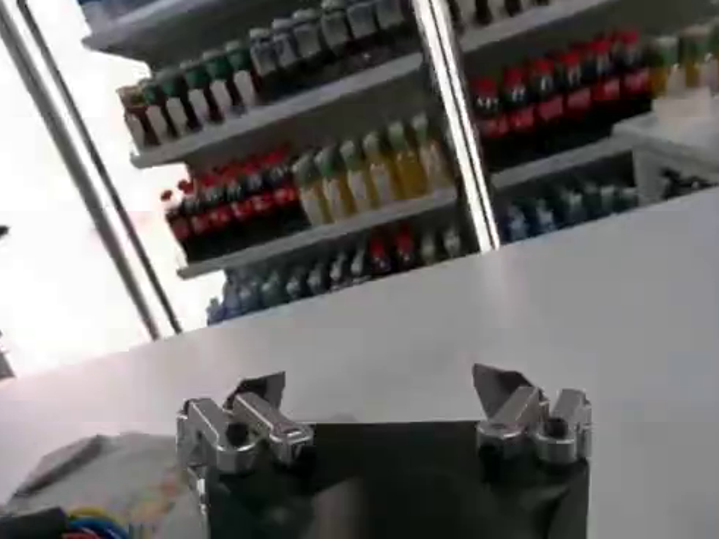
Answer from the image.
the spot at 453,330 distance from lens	45.4 centimeters.
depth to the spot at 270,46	132.8 centimeters.
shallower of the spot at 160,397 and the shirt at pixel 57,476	The shirt at pixel 57,476.
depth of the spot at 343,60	134.4 centimeters.
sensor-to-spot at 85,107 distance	208.1 centimeters.
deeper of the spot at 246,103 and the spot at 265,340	The spot at 246,103.
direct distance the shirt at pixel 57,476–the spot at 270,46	119.9 centimeters.
